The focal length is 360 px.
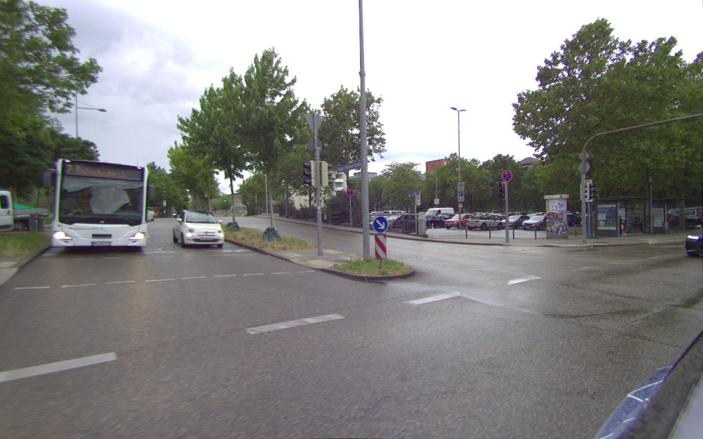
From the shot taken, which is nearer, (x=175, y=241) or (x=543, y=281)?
(x=543, y=281)

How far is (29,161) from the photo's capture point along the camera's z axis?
85.6ft

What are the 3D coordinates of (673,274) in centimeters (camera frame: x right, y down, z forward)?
(807, 142, 898)

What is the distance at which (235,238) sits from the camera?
17.9m

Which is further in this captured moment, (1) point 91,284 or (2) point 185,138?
(2) point 185,138

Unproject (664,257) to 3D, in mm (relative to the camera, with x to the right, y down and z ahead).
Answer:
(10742, 1380, 12308)

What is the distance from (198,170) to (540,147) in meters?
24.1

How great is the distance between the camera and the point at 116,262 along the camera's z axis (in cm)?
985

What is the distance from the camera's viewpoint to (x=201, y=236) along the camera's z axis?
1434 cm

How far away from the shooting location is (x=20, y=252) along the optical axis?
1030 centimetres

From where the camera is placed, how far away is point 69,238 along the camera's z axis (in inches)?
439

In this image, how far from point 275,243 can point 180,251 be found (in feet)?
11.7

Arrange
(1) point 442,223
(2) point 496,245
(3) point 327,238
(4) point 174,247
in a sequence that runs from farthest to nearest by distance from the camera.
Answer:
(1) point 442,223, (3) point 327,238, (2) point 496,245, (4) point 174,247

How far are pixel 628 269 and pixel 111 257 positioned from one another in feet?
48.4

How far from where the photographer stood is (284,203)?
148 ft

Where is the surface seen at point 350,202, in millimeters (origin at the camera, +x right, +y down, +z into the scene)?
(274, -981, 29810)

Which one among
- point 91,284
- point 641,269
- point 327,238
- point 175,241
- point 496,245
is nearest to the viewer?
point 91,284

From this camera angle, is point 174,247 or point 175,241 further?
point 175,241

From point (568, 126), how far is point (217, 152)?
69.9 ft

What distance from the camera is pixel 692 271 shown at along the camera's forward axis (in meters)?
9.40

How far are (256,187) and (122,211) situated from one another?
4738 cm

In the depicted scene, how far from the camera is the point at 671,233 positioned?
25025mm

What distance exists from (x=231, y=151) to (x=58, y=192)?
1057 centimetres
